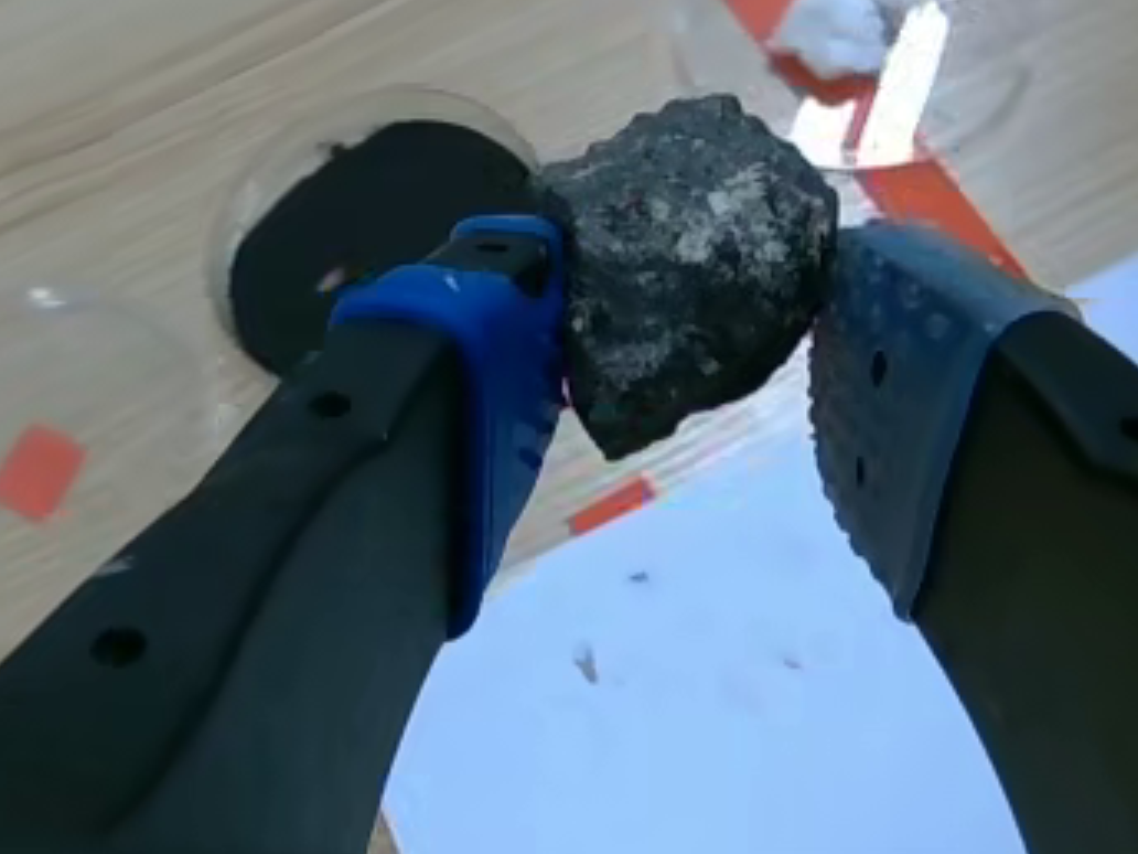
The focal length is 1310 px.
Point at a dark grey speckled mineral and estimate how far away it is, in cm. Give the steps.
Position in the image: (693, 263)
Edge pixels: (567, 320), (828, 182)
Span in the image = √((828 − 567)² + (320 − 182)²) = 295 px
Actual span ≈ 3.0 cm
Distance = focal length × actual span ÷ span in the image = 1310 × 3.0 ÷ 295 = 13.3 cm
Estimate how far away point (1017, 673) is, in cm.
10.2
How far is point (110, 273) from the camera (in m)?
0.349
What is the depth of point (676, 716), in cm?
27.1
